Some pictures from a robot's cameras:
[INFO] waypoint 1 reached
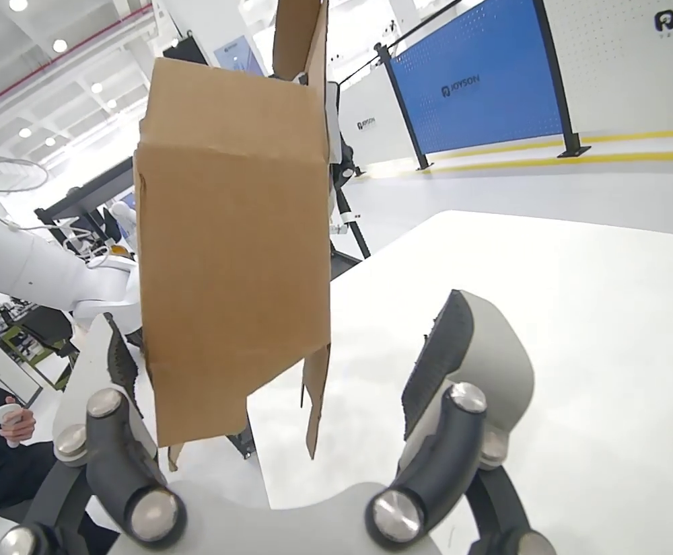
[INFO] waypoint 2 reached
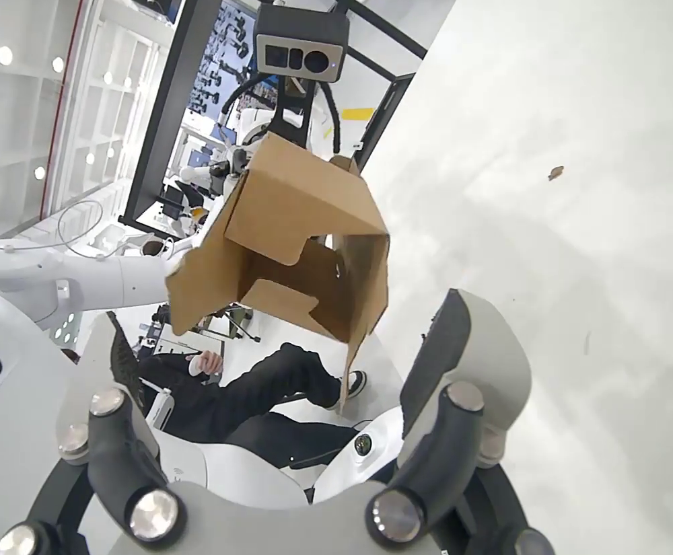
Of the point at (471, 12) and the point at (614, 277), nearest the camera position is the point at (614, 277).
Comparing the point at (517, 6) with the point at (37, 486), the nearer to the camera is the point at (37, 486).
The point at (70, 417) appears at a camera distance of three inches.
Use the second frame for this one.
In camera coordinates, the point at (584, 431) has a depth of nine inches.
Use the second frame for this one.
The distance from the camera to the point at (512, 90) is sixteen inches.
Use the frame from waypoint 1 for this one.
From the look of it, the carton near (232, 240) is five inches from the camera.
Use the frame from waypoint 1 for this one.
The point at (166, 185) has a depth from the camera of four inches.
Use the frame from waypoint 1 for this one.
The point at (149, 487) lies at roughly two inches from the camera.
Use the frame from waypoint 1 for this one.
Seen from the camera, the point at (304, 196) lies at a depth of five inches.
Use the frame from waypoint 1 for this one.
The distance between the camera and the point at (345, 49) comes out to two hundred inches.
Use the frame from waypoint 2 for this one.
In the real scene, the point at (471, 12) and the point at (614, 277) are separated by twenty inches, point to point.
